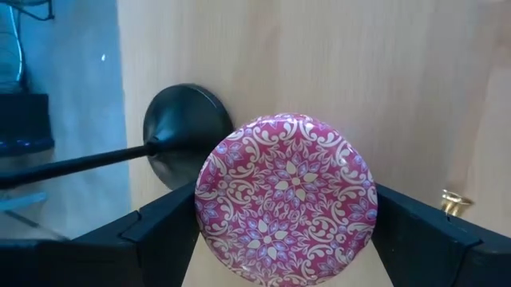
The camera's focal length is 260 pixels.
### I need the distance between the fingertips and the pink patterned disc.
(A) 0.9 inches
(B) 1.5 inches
(A) 0.9 inches

